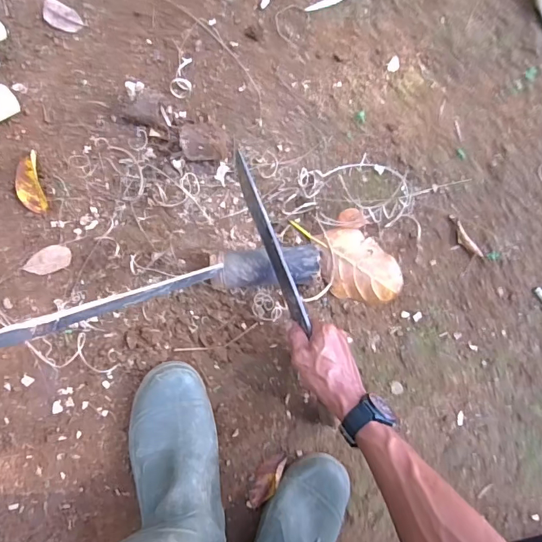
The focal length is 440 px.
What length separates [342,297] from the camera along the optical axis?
1.987 feet

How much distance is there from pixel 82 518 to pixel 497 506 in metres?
0.562

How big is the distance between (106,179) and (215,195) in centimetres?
14.5

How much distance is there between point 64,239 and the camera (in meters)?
0.551

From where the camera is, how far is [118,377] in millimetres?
541

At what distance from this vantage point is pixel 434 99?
0.653 metres

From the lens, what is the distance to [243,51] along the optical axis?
0.627 meters

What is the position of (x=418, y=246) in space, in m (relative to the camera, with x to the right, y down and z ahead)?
(0.203, -0.031, 0.626)

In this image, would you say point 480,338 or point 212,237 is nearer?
point 212,237

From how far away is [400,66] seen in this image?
0.654m

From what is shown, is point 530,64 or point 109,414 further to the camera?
point 530,64

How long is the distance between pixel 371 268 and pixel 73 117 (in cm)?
44.6

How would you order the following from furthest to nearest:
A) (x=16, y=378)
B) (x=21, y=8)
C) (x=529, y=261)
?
(x=529, y=261), (x=21, y=8), (x=16, y=378)

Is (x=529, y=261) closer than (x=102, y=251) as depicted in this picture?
No

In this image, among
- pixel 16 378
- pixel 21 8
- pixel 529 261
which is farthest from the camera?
pixel 529 261

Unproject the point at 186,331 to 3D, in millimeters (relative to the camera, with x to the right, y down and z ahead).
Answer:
(-113, 82, 566)

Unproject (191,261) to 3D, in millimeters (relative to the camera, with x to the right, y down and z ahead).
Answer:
(-108, -11, 580)

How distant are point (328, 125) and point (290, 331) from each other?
0.981 feet

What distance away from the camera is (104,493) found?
0.522m

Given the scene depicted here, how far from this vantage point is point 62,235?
55.1 centimetres

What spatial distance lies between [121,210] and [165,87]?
184 mm

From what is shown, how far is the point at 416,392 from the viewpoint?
61.1 cm

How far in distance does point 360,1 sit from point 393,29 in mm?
62
